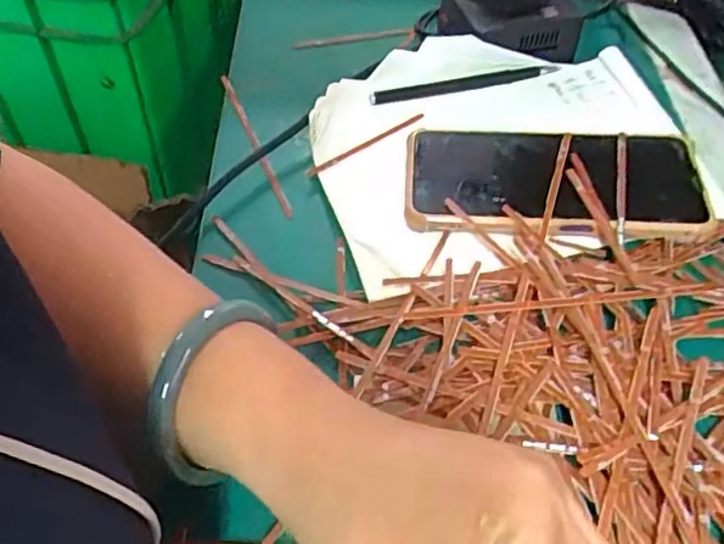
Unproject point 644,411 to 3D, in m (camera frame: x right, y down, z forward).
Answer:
(0.120, 0.060, 0.304)

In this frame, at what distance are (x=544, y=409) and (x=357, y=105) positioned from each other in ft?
0.754

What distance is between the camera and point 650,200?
377mm

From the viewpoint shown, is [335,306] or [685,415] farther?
[335,306]

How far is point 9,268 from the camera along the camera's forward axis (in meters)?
0.184

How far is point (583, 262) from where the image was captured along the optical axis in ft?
1.193

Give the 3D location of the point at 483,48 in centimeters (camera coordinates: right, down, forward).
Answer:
(7.9, -14.6, 45.9)

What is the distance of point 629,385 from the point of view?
313 mm

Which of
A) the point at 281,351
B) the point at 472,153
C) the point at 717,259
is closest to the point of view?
the point at 281,351

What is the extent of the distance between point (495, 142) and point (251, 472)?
0.860 ft

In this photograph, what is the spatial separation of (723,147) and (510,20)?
15.3 centimetres

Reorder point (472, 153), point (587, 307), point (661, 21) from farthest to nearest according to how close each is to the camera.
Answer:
point (661, 21) → point (472, 153) → point (587, 307)

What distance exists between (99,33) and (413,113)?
371mm

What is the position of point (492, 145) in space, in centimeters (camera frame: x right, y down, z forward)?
(7.6, -7.4, 41.5)

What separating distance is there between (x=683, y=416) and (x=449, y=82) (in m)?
0.257

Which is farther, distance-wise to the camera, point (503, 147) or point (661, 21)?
point (661, 21)

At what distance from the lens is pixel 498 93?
468 mm

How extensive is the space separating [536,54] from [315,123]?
156 mm

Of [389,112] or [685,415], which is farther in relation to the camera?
[389,112]

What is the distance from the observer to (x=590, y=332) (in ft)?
1.073

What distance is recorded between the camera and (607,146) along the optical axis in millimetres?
405

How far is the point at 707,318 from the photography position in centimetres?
35.0

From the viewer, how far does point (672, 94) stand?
474 mm
